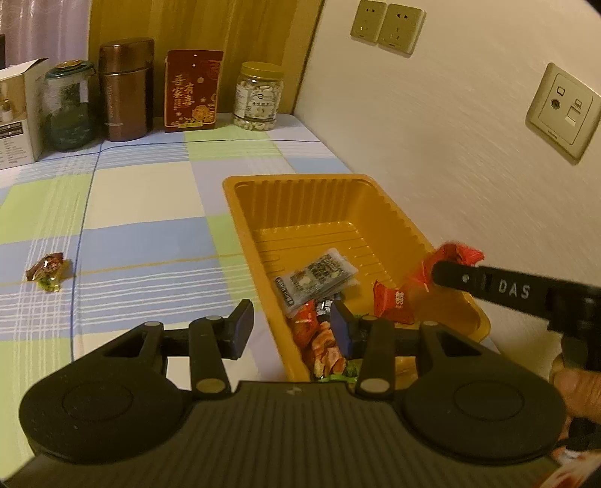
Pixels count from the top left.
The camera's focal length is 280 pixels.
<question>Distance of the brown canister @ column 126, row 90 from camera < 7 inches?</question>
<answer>no</answer>
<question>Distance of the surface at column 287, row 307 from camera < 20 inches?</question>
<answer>yes</answer>
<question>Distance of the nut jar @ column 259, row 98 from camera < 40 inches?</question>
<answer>yes</answer>
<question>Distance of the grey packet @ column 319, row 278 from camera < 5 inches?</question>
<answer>no</answer>
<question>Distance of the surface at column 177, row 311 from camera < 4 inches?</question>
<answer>no</answer>
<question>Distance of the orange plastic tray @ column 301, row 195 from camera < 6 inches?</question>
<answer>no</answer>
